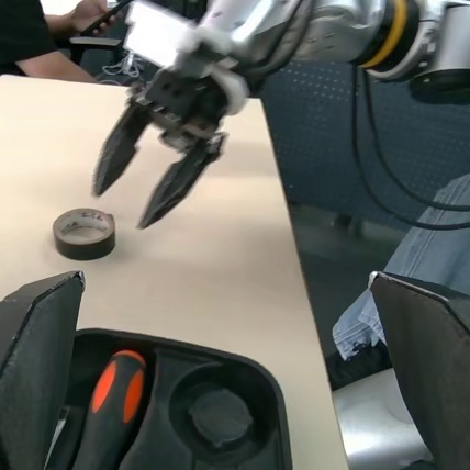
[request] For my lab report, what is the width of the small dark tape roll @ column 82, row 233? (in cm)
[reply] The width of the small dark tape roll @ column 82, row 233 is 4.8 cm.
